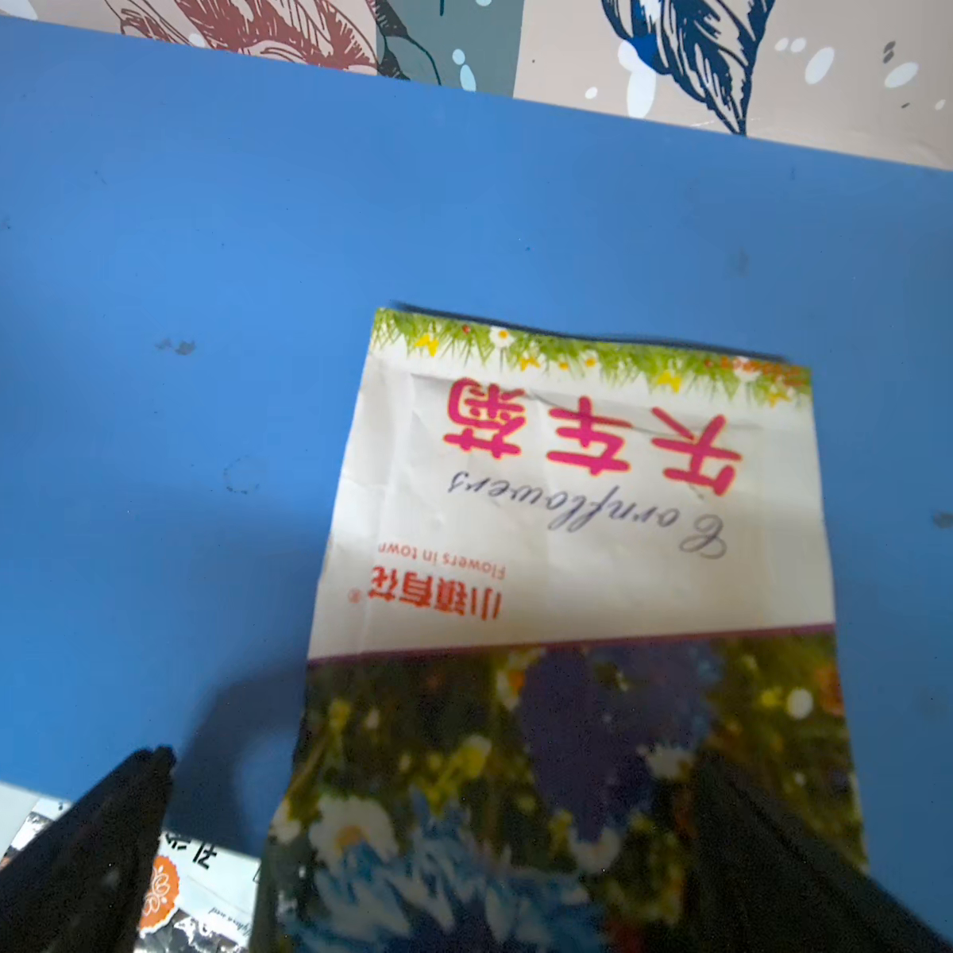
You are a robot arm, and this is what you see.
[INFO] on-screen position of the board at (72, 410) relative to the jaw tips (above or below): above
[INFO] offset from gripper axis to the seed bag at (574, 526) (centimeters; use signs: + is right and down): (+3.1, -2.7)
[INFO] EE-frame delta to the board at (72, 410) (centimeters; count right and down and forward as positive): (-8.6, -4.2, +5.8)
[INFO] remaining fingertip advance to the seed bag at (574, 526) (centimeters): 3.4
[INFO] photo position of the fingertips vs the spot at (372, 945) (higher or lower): higher
